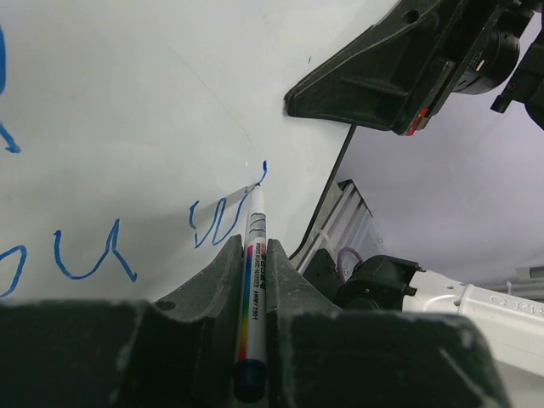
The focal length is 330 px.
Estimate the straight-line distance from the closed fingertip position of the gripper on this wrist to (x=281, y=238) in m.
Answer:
0.122

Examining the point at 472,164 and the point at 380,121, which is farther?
the point at 472,164

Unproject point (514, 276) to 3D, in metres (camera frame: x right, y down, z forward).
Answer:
(0.444, 0.128, 0.598)

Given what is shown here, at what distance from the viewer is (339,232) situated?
22.13 inches

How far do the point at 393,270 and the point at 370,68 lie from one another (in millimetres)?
248

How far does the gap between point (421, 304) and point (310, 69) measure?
255mm

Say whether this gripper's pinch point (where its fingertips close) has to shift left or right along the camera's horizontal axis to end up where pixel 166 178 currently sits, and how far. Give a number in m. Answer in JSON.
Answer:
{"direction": "left", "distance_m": 0.045}

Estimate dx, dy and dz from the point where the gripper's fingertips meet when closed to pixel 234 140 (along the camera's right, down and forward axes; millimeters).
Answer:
(-13, -52, 23)

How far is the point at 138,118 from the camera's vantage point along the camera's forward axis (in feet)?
0.442

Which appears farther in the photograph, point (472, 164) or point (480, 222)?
point (480, 222)

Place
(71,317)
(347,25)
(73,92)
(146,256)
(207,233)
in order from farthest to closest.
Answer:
(207,233) > (146,256) > (347,25) > (73,92) > (71,317)

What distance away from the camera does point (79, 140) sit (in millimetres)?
126

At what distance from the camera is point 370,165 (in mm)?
614

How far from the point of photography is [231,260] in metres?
0.112

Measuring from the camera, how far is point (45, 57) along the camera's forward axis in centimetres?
10.4

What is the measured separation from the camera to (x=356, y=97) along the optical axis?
0.645ft

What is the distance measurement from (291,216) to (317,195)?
2.6 centimetres

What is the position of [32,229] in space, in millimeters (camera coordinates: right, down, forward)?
(-99, 10, 137)

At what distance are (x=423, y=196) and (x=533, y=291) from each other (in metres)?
0.241

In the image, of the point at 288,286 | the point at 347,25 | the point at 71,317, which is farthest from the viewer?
the point at 347,25

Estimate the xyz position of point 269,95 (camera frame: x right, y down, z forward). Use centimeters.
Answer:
(0.0, -5.6, 16.8)

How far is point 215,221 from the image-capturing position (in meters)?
0.206

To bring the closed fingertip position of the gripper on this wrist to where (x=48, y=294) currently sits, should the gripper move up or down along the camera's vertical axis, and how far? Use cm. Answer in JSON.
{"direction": "down", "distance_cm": 2.6}

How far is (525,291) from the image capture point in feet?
1.880

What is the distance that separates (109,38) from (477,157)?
563mm

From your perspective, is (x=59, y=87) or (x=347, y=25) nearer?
(x=59, y=87)

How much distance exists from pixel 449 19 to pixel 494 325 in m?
0.260
